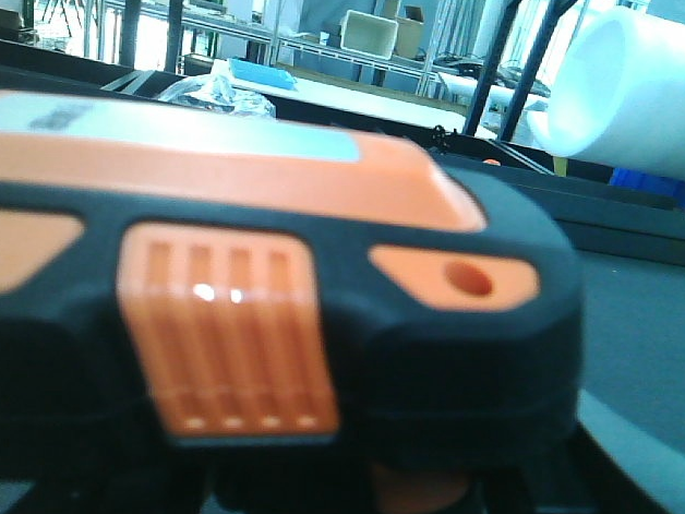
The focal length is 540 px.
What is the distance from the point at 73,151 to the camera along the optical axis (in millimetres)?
66

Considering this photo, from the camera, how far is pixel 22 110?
7.6 centimetres

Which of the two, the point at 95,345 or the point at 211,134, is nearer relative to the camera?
the point at 95,345

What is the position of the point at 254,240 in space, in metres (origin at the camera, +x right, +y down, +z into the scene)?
(-0.009, -0.002, 0.058)

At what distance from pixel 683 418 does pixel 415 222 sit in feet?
1.664

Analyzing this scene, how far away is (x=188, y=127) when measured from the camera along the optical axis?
78 mm

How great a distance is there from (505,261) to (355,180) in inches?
0.85

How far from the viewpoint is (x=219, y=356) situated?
5.5 centimetres

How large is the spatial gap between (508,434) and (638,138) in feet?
4.330

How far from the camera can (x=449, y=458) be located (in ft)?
0.247

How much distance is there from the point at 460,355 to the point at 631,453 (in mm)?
39

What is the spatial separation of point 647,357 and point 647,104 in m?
0.806

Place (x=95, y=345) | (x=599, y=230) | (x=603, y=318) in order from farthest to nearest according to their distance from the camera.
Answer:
1. (x=599, y=230)
2. (x=603, y=318)
3. (x=95, y=345)

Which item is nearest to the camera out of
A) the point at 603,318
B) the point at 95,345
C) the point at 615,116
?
the point at 95,345

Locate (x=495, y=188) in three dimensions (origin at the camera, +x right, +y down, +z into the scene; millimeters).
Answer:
(23, -10, 80)

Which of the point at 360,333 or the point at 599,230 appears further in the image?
the point at 599,230

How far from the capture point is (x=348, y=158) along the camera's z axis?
7.6 centimetres

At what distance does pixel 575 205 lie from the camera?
794mm

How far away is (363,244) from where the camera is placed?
6.0cm

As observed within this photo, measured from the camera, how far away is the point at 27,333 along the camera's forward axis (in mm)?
49

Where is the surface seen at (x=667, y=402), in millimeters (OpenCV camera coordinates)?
(284, 127, 482)

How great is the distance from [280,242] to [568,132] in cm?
145.5

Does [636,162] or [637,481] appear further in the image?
[636,162]
